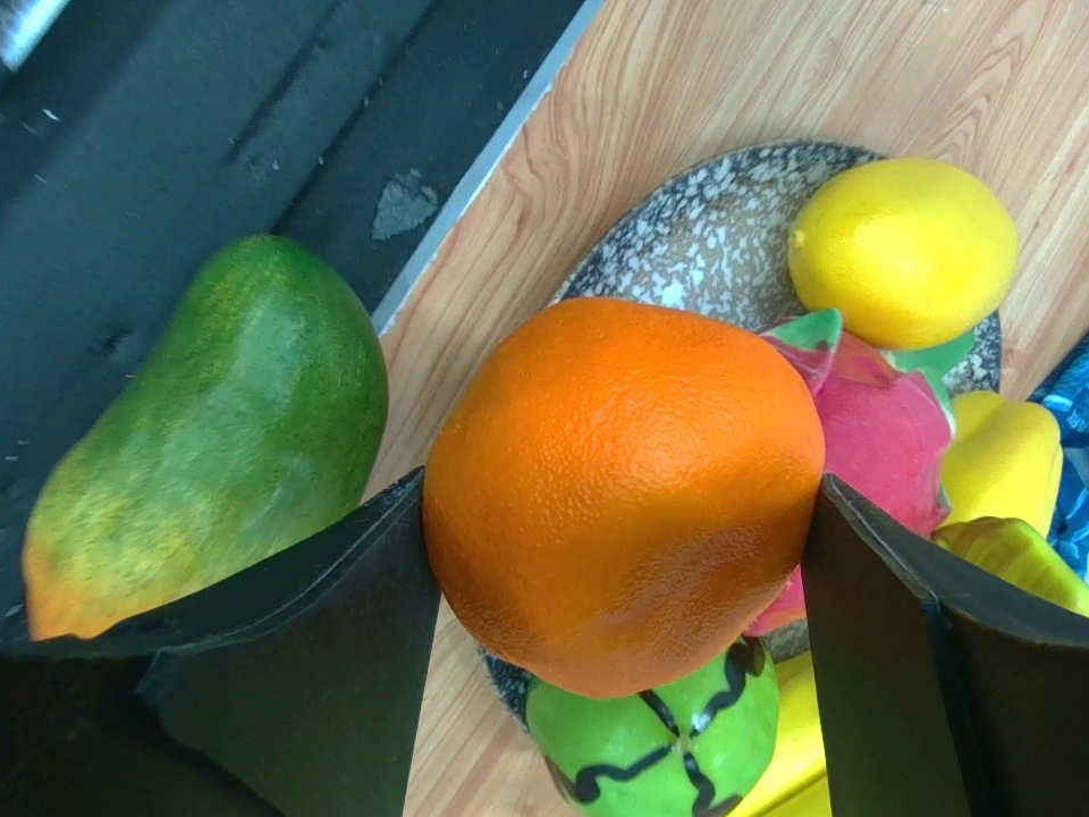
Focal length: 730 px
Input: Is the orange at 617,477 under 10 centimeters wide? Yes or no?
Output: yes
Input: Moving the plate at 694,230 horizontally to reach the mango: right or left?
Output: left
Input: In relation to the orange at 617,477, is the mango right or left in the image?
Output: left
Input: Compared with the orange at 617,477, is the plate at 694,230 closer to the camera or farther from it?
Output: farther
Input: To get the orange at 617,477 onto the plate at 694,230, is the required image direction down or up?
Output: up
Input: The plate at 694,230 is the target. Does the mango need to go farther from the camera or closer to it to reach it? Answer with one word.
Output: farther
